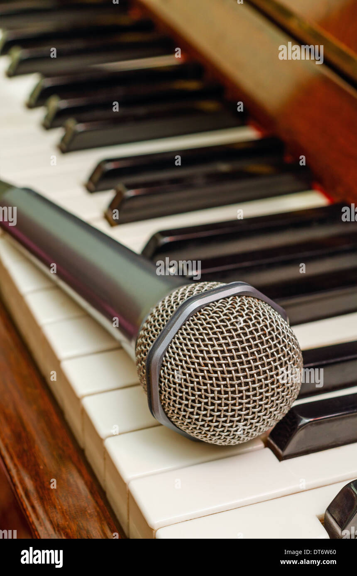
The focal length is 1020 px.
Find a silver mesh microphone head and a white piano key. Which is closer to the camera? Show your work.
Silver mesh microphone head: pixel (223, 366), depth: about 29.9 cm
White piano key: pixel (209, 216), depth: about 41.6 cm
Compare the depths: 29.9 < 41.6
Closer to the camera: silver mesh microphone head
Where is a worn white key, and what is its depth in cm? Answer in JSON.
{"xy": [263, 518], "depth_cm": 30.0}
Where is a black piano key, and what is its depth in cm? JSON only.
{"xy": [204, 190], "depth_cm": 42.4}
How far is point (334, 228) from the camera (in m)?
0.399
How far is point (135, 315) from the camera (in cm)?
33.3
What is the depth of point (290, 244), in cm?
39.0
